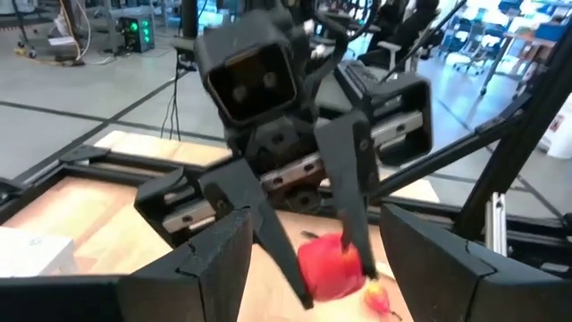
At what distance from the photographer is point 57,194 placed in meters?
0.470

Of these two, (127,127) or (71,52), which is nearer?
(127,127)

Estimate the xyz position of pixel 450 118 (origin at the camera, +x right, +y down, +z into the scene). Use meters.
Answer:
(1.847, -0.517, 3.285)

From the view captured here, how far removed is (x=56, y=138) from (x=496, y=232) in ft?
8.608

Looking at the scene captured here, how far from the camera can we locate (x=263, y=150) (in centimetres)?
17.4

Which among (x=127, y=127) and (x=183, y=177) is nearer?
(x=183, y=177)

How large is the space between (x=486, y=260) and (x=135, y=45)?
16.489 ft

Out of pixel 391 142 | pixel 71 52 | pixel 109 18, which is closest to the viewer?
pixel 391 142

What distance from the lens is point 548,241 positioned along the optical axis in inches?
19.97

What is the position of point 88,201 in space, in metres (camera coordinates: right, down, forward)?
(-0.326, 0.062, 0.467)

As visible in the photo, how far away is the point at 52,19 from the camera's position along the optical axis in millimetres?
4009

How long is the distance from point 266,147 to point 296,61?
0.050 meters

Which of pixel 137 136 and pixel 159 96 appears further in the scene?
pixel 159 96

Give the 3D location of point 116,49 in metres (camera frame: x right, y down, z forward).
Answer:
(-2.396, -1.592, 4.000)

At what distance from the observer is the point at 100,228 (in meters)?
0.425

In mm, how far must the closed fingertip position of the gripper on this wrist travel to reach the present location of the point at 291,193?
79

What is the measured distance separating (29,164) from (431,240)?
2.416 meters

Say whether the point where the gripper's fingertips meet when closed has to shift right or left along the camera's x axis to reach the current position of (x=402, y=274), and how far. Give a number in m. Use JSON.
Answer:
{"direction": "right", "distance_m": 0.025}

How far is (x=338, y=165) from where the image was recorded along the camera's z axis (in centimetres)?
14.3

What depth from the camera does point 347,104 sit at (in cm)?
85.0

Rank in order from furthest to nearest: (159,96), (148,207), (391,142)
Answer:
(159,96), (391,142), (148,207)

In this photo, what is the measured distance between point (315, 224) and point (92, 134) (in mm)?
2333

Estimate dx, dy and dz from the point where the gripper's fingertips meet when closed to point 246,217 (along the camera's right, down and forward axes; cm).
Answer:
(-2.4, -0.2, -1.5)

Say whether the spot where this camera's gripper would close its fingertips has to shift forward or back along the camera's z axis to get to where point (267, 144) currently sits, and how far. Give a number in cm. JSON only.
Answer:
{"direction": "forward", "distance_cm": 6.0}

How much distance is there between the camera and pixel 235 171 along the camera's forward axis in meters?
0.152

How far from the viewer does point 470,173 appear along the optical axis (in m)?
2.413

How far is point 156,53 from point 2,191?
4.497 m
